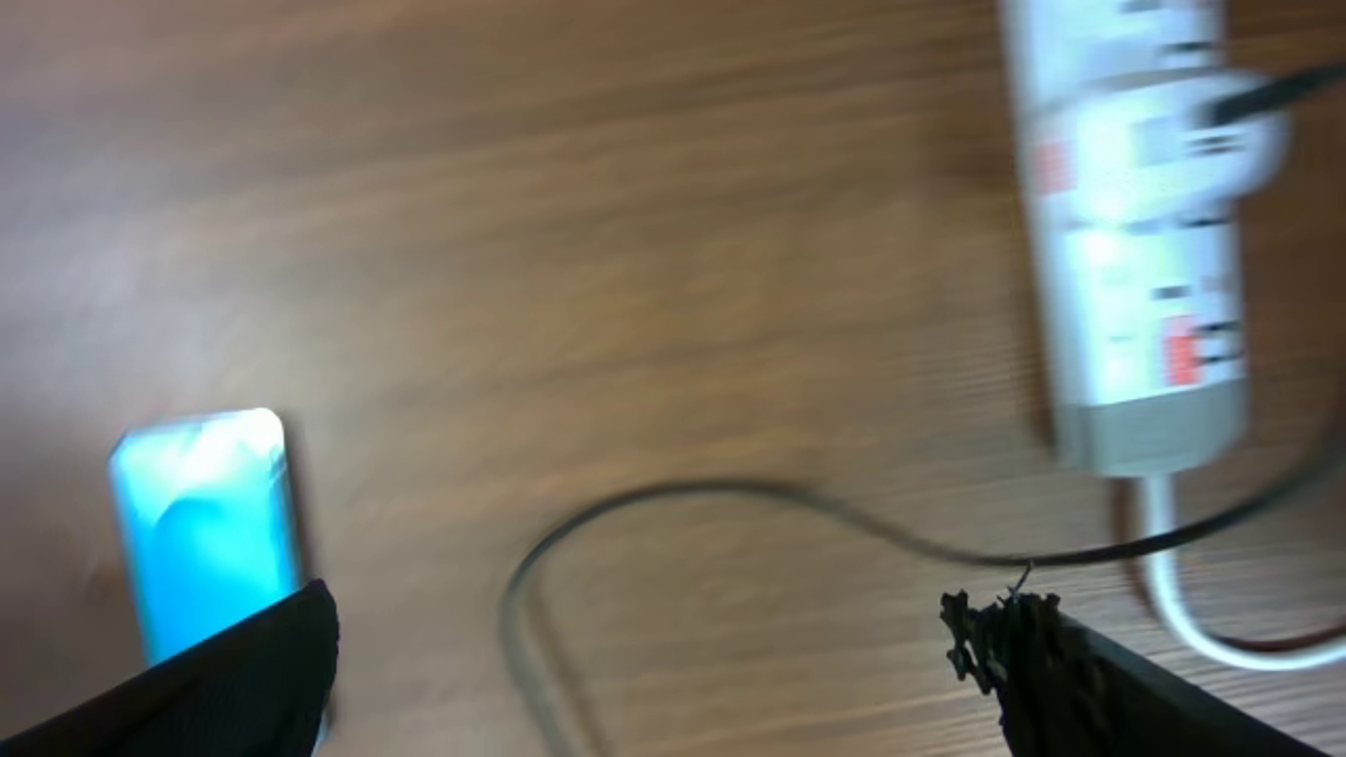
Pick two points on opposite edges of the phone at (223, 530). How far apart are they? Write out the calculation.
Physical size: about 7.2 cm
Edges: (126, 550), (296, 516)
Size in the image = sqrt((296 - 126)^2 + (550 - 516)^2) = 173 px
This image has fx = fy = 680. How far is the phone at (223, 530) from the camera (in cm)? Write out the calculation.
Distance = focal length * physical size / size in the image = 680 * 7.2 / 173 = 28.3 cm
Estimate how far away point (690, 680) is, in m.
0.302
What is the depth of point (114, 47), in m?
0.273
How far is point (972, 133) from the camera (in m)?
0.282
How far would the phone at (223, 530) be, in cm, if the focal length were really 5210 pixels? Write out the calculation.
Distance = focal length * physical size / size in the image = 5210 * 7.2 / 173 = 216.8 cm
